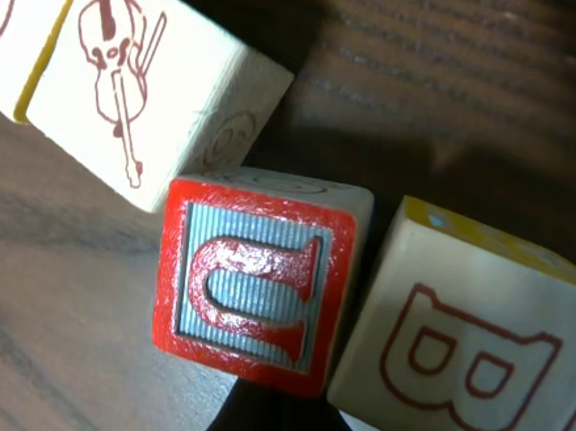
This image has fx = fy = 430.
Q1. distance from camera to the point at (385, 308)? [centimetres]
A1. Close to 6.0 centimetres.

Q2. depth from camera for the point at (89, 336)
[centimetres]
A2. Its depth is about 11.2 centimetres.

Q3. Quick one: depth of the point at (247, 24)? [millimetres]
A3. Depth: 88 millimetres.

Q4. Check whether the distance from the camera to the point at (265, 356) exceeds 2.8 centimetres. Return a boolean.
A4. true

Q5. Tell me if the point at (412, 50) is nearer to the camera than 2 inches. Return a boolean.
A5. false

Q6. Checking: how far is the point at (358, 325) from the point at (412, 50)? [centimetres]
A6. approx 5.2 centimetres

